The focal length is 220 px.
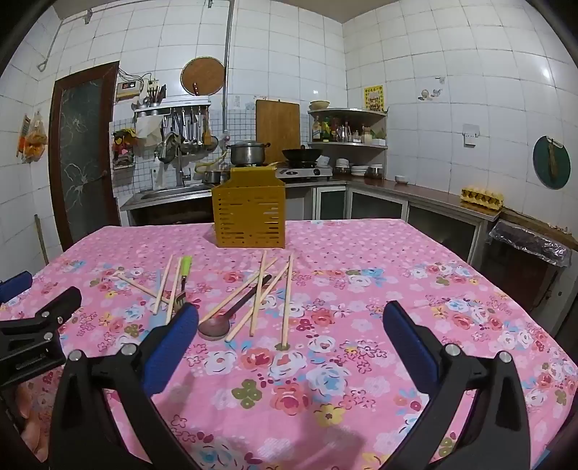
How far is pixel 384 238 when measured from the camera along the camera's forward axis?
1.689 feet

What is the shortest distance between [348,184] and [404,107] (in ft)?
3.061

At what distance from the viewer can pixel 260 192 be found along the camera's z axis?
0.431 meters

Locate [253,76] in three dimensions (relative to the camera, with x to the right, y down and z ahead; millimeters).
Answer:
(-304, -1370, 1521)

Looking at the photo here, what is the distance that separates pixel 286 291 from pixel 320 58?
2428 millimetres

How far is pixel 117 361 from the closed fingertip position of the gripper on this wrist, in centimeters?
9.9

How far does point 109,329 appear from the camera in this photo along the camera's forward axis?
202mm

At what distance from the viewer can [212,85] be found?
4.500 feet

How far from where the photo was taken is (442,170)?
4.554ft

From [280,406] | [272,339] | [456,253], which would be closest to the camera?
[280,406]

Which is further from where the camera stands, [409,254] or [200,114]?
[200,114]

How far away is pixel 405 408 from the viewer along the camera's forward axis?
131 millimetres

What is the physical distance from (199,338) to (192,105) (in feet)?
5.380

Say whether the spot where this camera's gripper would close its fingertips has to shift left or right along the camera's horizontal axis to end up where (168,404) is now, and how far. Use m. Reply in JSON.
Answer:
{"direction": "left", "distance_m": 0.109}

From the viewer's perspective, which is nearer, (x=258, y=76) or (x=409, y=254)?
(x=409, y=254)

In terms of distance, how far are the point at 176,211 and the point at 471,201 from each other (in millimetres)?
1771

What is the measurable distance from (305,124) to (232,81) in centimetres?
79.2

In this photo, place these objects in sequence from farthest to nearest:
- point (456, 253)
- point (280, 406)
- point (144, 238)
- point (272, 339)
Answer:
point (456, 253)
point (144, 238)
point (272, 339)
point (280, 406)

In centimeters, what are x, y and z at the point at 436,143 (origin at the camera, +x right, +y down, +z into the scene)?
(116.6, -74.9, 137.1)

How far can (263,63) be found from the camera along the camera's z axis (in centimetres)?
150.7

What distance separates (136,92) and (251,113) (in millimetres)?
988

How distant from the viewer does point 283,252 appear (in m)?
0.441

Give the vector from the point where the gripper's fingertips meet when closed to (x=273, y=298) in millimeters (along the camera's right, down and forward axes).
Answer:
(-23, 48, 171)

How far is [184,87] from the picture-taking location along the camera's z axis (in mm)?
1276

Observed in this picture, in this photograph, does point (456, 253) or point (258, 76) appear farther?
point (258, 76)

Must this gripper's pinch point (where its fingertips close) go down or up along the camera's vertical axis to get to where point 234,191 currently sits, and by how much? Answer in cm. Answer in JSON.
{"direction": "up", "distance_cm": 12.9}

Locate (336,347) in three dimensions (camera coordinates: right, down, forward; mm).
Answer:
(51, 117, 214)
